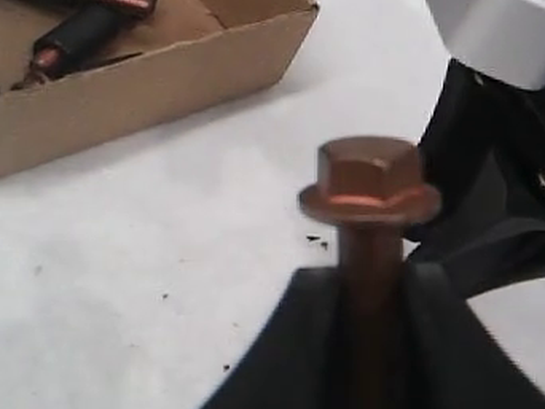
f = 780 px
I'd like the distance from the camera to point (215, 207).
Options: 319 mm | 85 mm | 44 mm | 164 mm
319 mm
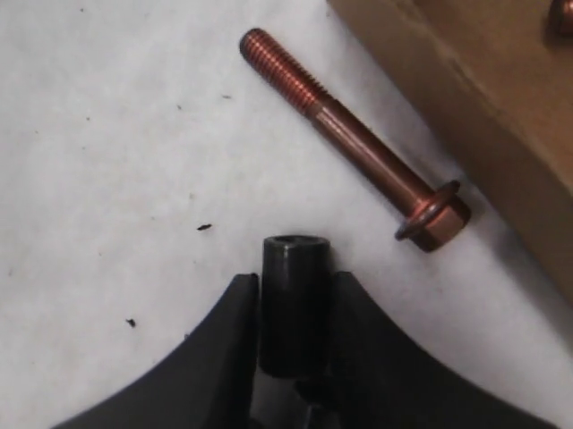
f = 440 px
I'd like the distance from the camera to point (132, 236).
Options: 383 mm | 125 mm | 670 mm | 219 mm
125 mm
